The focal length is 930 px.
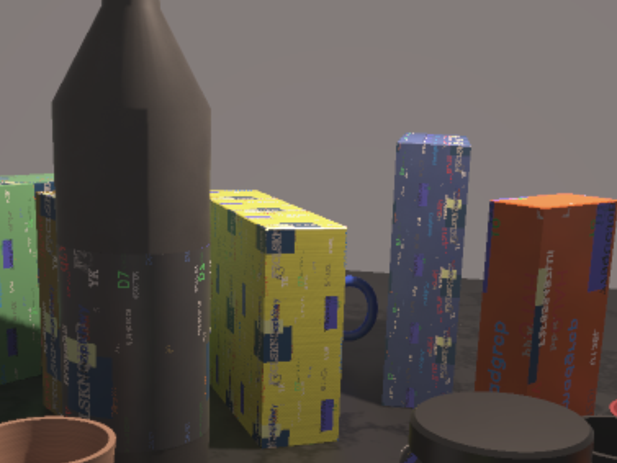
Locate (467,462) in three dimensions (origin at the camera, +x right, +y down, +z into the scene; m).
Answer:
(0.061, 0.088, 0.347)

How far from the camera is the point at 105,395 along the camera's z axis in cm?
52.4

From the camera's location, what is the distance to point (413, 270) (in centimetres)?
71.9

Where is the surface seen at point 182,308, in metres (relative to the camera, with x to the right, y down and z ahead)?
(-0.071, 0.044, 0.529)

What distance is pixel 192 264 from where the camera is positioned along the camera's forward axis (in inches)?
20.93

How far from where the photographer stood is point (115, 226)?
509 millimetres

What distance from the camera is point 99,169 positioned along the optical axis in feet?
1.659

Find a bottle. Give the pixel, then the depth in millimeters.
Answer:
(136, 239), 511 millimeters

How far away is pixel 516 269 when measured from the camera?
0.578m

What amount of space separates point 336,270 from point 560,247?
0.499 ft

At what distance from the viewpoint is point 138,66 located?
50.9 centimetres

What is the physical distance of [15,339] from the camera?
769mm
